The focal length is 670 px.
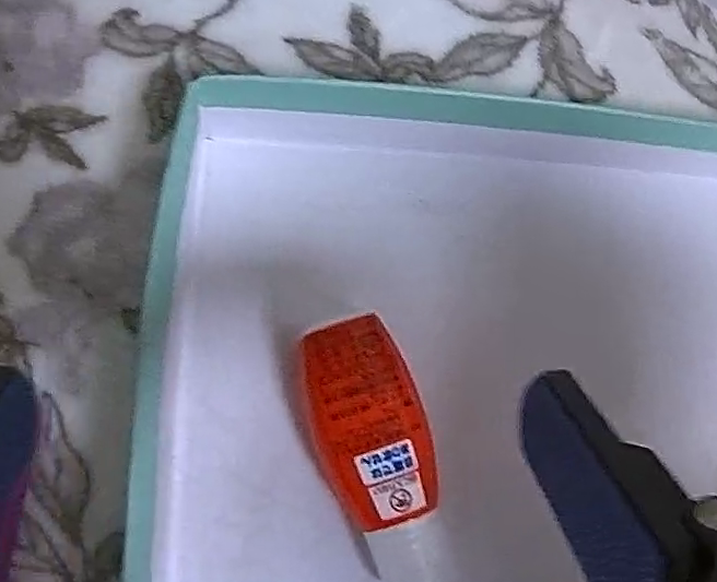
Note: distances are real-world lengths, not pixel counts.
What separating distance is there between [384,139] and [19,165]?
4.28 inches

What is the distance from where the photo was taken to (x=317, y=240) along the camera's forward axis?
0.614 feet

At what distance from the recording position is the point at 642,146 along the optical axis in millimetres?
199

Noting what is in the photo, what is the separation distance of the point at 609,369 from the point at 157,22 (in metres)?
0.178

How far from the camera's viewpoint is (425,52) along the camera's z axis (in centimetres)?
20.9

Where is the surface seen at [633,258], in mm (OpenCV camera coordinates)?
(89, -8, 204)

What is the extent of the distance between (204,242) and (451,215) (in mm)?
72

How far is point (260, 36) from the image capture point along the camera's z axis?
0.200 m

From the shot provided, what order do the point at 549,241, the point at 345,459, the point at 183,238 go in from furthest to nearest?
the point at 549,241 → the point at 183,238 → the point at 345,459

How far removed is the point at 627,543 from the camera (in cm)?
7.9

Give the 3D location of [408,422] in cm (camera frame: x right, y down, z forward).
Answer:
(1.2, 3.2, 16.0)

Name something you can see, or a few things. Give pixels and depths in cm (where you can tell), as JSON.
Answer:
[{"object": "teal-rimmed tray", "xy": [154, 292], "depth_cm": 14.9}, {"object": "clear cap", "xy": [408, 563]}]

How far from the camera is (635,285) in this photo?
0.202 meters

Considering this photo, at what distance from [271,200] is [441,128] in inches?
2.08

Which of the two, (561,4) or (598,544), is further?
(561,4)

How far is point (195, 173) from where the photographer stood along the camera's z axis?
0.588 feet

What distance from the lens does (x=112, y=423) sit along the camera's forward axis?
0.549 ft

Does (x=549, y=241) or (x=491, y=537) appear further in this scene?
(x=549, y=241)
